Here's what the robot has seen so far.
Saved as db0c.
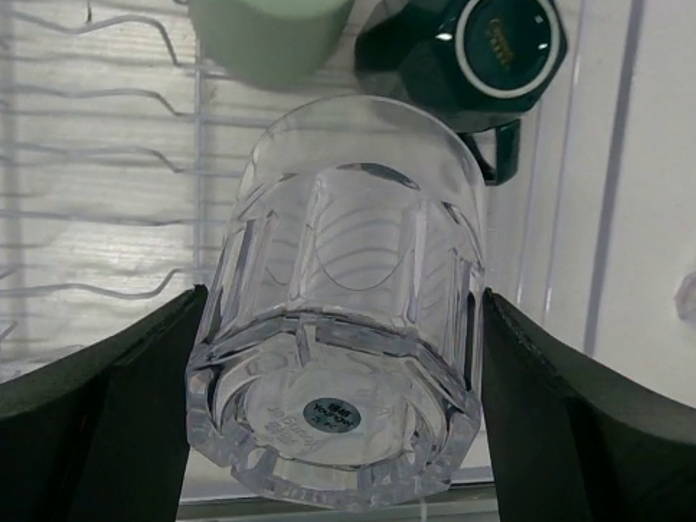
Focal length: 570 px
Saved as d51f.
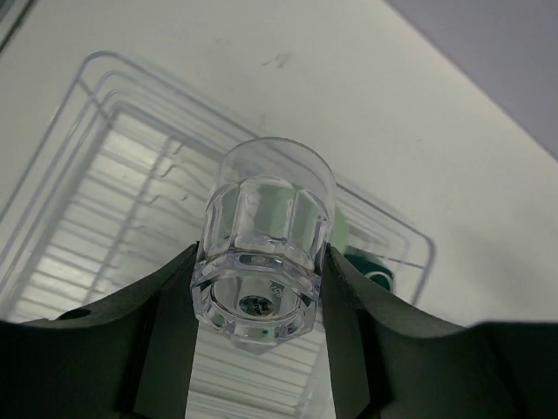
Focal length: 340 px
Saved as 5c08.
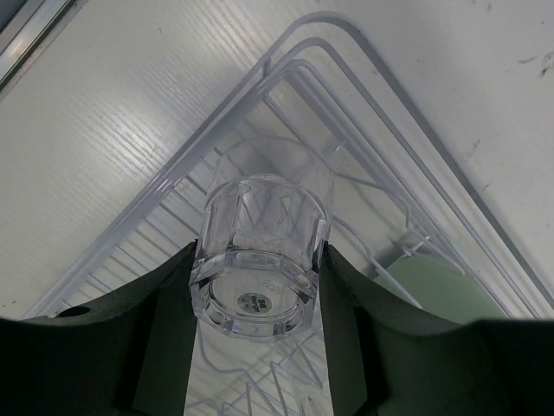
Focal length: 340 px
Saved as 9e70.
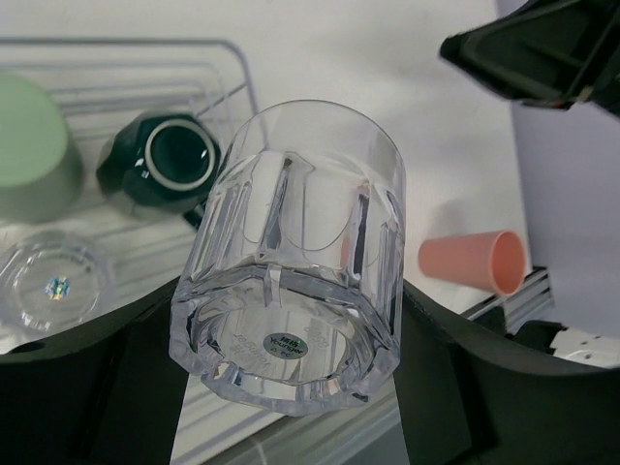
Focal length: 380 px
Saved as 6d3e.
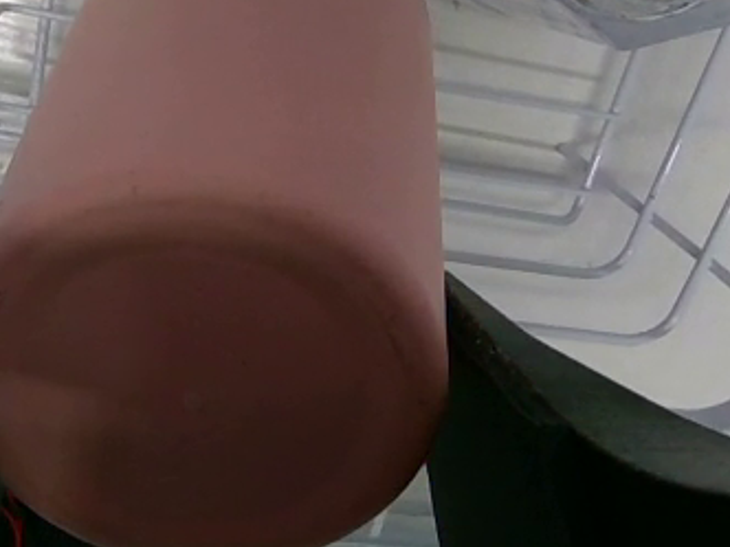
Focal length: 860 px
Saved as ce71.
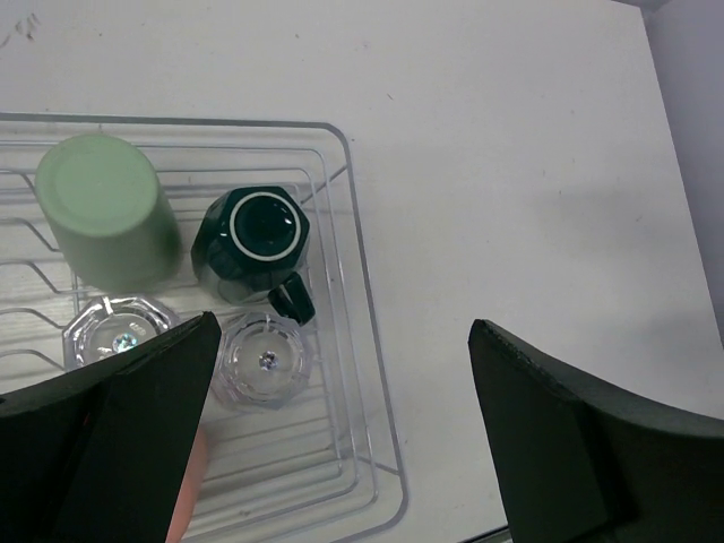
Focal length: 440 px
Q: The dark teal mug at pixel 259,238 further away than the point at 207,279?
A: no
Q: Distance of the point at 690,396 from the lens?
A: Measured from the camera, the point at 690,396 is 61.3 cm away.
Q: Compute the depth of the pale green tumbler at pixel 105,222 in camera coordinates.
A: From where the picture was taken, the pale green tumbler at pixel 105,222 is about 24.0 cm away.
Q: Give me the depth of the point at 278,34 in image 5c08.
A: The camera's distance to the point at 278,34 in image 5c08 comes out to 22.5 cm.
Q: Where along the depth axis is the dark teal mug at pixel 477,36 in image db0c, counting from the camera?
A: The range from the camera to the dark teal mug at pixel 477,36 in image db0c is 22.4 cm.
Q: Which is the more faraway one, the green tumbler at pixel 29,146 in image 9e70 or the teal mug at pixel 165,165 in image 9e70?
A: Of the green tumbler at pixel 29,146 in image 9e70 and the teal mug at pixel 165,165 in image 9e70, the more remote from the camera is the teal mug.
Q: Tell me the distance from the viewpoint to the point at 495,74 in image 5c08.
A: The distance from the camera to the point at 495,74 in image 5c08 is 25.4 cm.
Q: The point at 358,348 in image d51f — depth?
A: The camera is separated from the point at 358,348 in image d51f by 8.1 cm.
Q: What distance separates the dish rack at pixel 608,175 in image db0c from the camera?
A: The dish rack at pixel 608,175 in image db0c sits 39.9 cm from the camera.
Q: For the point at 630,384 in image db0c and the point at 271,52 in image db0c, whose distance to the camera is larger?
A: Between the point at 630,384 in image db0c and the point at 271,52 in image db0c, the one lying at greater depth is the point at 271,52 in image db0c.
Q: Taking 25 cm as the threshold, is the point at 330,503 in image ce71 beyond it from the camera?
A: yes
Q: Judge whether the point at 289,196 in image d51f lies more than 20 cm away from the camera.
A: no
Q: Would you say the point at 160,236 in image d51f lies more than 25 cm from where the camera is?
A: yes
